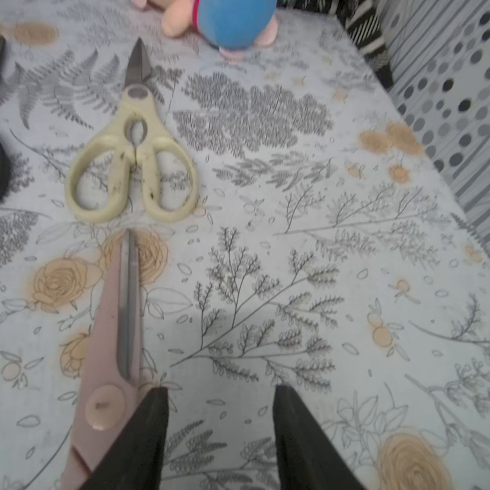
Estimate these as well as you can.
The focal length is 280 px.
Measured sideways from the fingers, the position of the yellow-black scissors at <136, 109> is 67 millimetres left.
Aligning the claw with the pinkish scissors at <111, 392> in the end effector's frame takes 50 millimetres left and 22 millimetres down.
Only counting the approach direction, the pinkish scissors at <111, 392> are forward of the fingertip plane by 20 millimetres.
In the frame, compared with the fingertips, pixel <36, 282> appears higher.
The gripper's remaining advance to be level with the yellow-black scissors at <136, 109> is 169 millimetres.
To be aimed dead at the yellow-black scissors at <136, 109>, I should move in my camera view up.
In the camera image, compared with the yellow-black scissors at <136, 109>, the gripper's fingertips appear lower.
